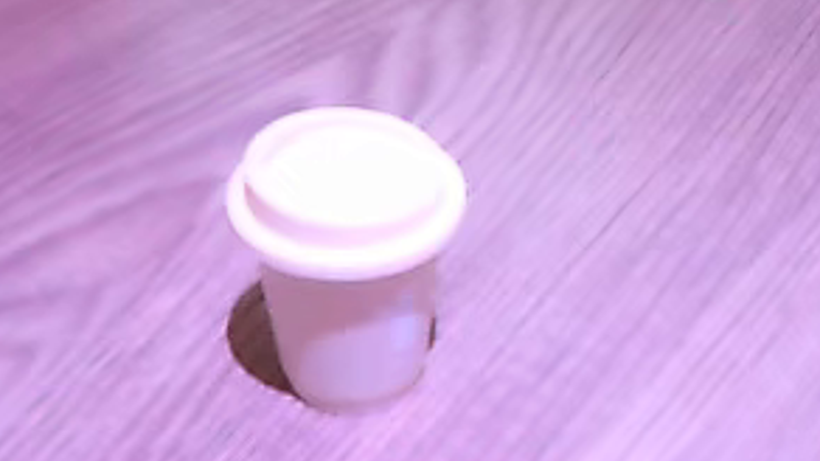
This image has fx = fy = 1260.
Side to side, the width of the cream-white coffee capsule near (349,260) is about 3.1 centimeters.
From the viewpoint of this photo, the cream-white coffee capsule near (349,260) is 18.4 centimeters away.
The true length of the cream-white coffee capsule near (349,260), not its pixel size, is 4.8 centimeters.
